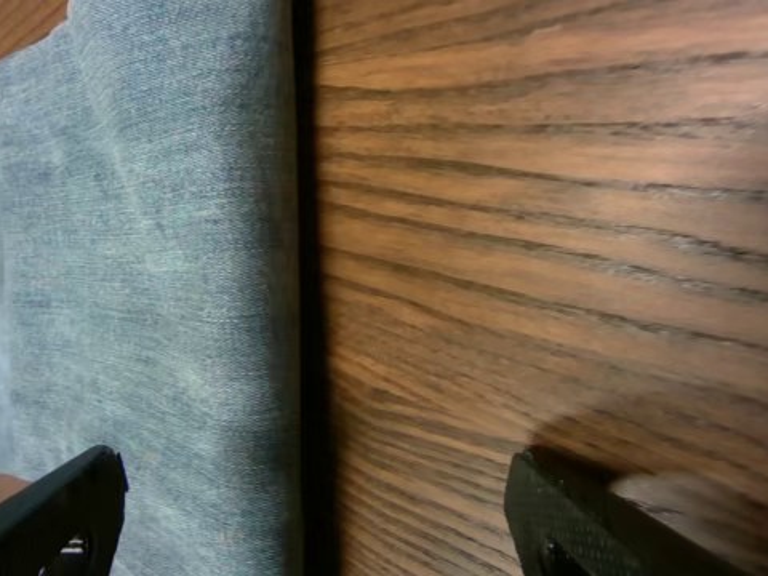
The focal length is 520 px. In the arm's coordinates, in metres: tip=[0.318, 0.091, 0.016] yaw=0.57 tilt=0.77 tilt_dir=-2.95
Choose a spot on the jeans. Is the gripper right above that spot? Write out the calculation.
Jeans: pixel (143, 274)
Spot straight below the gripper: (403, 425)
Error right in the picture ≈ -0.071 m
Error up in the picture ≈ 0.030 m
Picture right, in the arm's axes = (cos(yaw), sin(yaw)) = (cos(0.57), sin(0.57)) = (0.842, 0.540)
Picture up, in the arm's axes = (-sin(yaw), cos(yaw)) = (-0.540, 0.842)
Move = error right * picture right + error up * picture up = -0.071 * (0.842, 0.540) + 0.030 * (-0.540, 0.842) = (-0.076, -0.013) m
New position = tip + move = (0.318, 0.091) + (-0.076, -0.013) = (0.242, 0.078) m
Length of the move = sqrt((-0.076)^2 + (-0.013)^2) = 0.077 m
Lined up (within 0.02 m)? 0.077 >= 0.02, so no
